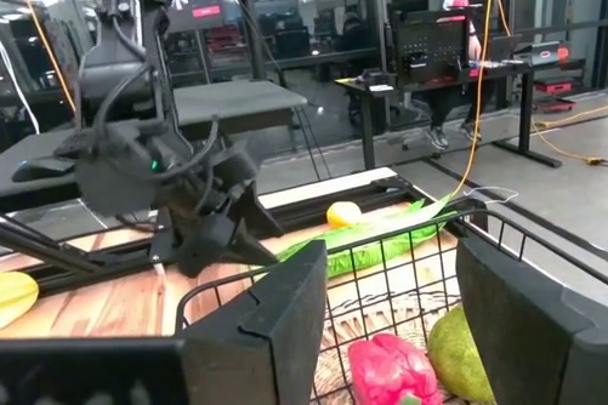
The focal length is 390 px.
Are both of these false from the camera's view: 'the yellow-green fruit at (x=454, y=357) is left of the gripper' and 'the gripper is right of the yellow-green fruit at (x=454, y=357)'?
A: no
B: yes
B
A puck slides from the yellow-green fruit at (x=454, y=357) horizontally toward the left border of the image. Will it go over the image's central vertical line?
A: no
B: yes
B
